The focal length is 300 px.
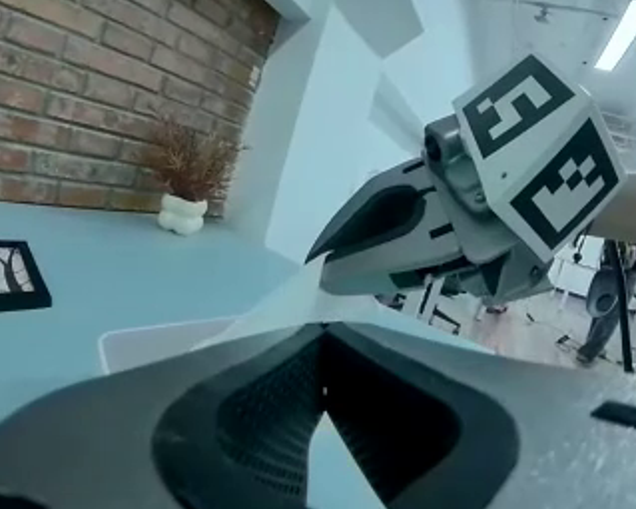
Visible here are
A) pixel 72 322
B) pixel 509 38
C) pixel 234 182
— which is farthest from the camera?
pixel 509 38

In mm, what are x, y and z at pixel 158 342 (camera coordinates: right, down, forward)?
(-131, 78, 240)

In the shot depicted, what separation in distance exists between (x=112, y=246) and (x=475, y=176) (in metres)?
0.558

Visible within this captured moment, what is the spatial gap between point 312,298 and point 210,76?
758 millimetres

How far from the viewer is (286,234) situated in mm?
923

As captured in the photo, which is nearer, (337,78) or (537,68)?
(537,68)

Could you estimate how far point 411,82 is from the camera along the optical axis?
1460mm

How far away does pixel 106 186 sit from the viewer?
60.2 centimetres

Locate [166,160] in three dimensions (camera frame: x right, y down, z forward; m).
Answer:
(-0.321, -0.185, 0.571)

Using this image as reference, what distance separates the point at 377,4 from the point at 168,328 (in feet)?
3.334

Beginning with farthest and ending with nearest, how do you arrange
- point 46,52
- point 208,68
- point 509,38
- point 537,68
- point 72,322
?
point 509,38 > point 208,68 > point 46,52 > point 72,322 > point 537,68

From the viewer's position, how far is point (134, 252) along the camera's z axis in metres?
0.494

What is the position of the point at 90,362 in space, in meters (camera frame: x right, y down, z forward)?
(-0.208, 0.111, 0.248)

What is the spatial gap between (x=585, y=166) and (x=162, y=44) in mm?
795

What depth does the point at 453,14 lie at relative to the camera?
5.798ft

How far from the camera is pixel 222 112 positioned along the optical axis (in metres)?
0.776

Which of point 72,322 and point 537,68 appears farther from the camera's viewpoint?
point 72,322

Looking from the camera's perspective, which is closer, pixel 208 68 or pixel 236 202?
pixel 208 68

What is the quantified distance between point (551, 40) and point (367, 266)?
4.001 meters

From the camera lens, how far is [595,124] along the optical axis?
0.297ft

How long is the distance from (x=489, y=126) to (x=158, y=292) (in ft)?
1.433

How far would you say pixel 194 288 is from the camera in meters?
0.463

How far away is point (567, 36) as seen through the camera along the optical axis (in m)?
2.101
